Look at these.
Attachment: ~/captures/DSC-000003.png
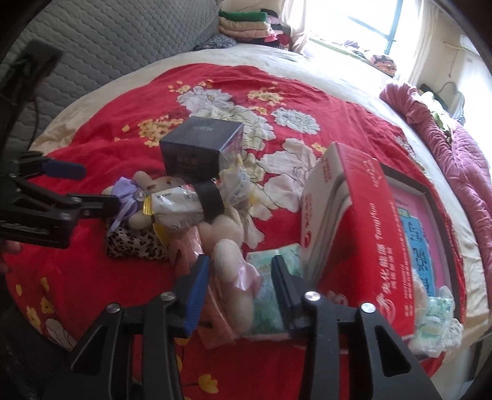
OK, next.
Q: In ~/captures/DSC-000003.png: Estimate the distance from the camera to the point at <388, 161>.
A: roughly 31.9 cm
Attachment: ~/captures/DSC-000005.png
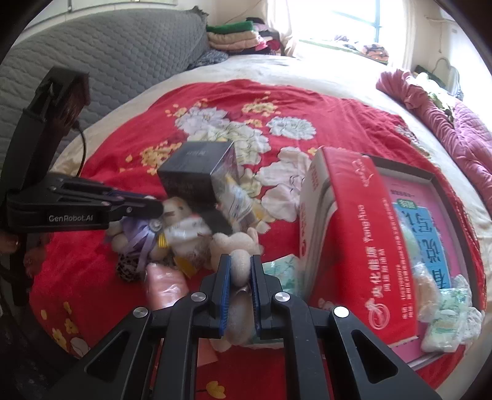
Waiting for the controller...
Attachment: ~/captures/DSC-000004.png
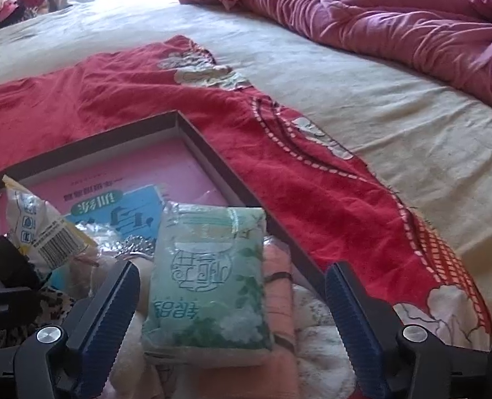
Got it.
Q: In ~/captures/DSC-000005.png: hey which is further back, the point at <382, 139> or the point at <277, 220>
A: the point at <382, 139>
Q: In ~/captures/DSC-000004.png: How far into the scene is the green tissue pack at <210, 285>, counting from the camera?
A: roughly 13.0 cm
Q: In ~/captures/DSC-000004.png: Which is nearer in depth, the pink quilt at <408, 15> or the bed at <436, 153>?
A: the bed
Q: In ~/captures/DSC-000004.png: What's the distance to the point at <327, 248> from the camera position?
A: roughly 25.0 cm
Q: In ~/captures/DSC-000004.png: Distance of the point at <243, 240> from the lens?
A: roughly 14.9 cm
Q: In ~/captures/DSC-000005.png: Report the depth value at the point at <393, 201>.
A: roughly 22.8 cm
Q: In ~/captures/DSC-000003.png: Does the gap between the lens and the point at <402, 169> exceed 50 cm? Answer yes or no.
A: no
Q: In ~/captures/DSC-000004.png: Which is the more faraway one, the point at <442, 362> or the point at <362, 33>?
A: the point at <362, 33>
